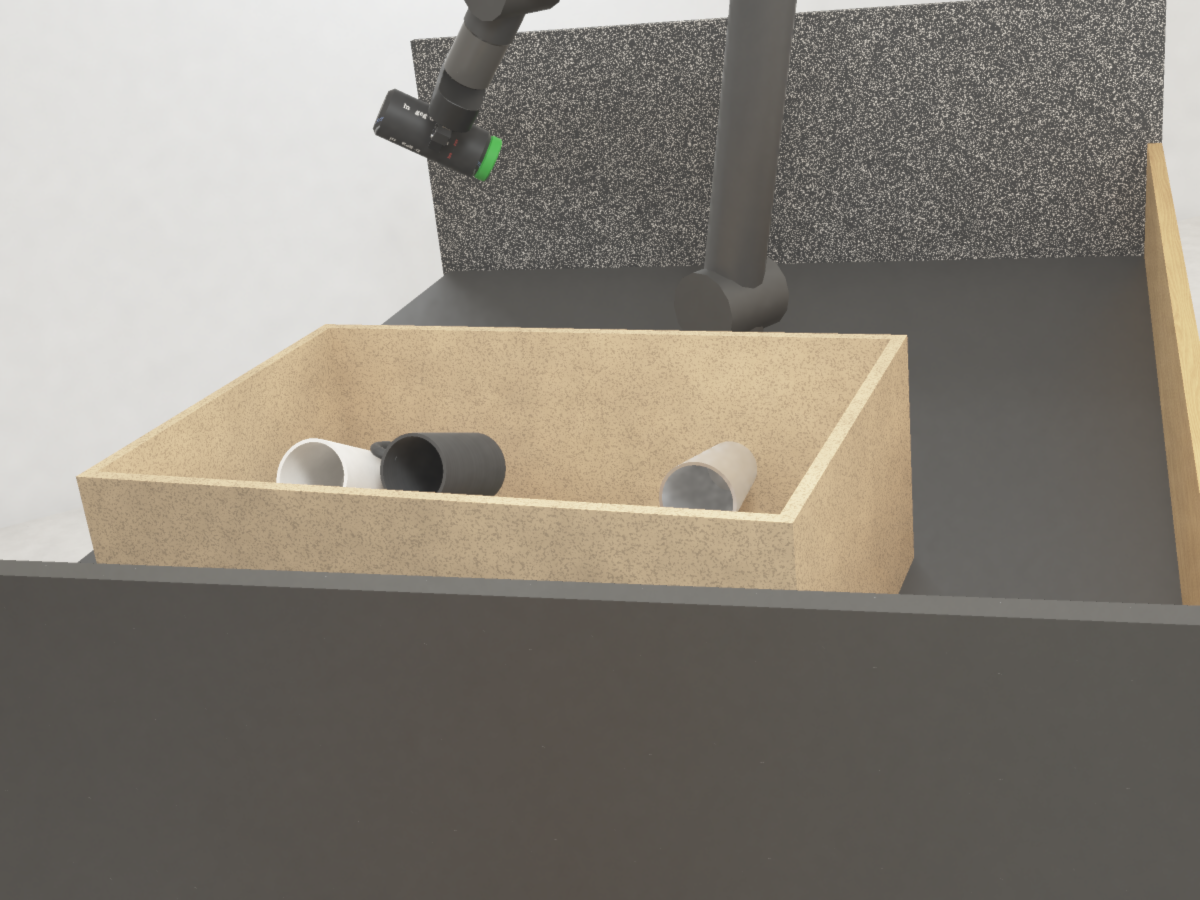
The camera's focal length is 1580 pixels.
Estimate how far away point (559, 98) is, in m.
2.474
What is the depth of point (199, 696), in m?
0.942
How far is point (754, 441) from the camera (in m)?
1.484
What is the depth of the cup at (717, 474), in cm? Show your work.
Real span ≈ 8.0 cm
Endpoints: (668, 472), (755, 477)
Span in the image = √((755 − 668)² + (477 − 472)²) = 87 px
Distance from the camera = focal length × real span ÷ span in the image = 1580 × 8.0 ÷ 87 = 145.3 cm
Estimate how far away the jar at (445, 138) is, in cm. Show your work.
Real span ≈ 15.3 cm
Endpoints: (380, 109), (495, 161)
Span in the image = √((495 − 380)² + (161 − 109)²) = 126 px
Distance from the camera = focal length × real span ÷ span in the image = 1580 × 15.3 ÷ 126 = 191.9 cm
